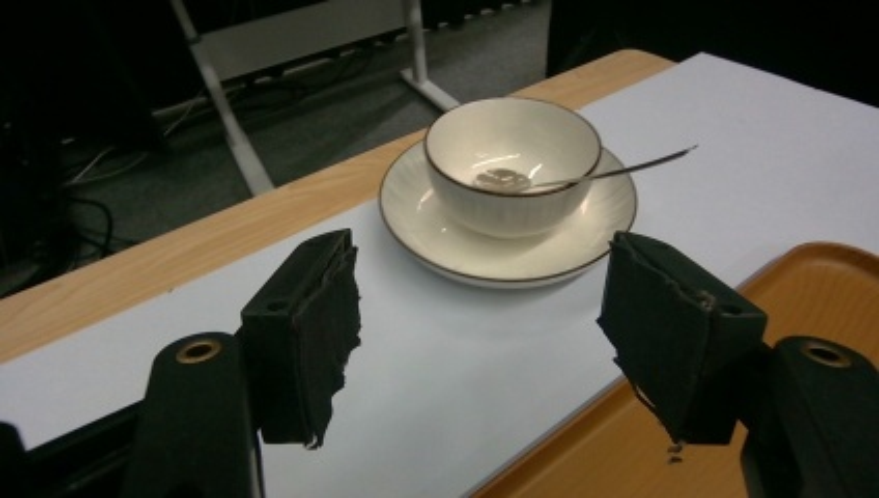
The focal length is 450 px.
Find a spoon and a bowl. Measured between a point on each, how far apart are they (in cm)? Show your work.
Spoon: at (508, 177), depth ≈ 33.4 cm
Bowl: at (517, 133), depth ≈ 33.6 cm
Gap across the image ≈ 3.3 cm
Depth gap = 33.6 − 33.4 = 0.2 cm
Total distance = √(gap across the image² + depth gap²) = √(3.3² + 0.2²) = 3.3 cm
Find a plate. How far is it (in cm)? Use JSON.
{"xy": [479, 260], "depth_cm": 31.1}
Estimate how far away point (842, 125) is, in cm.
40.3
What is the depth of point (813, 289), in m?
0.278
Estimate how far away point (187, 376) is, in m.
0.063
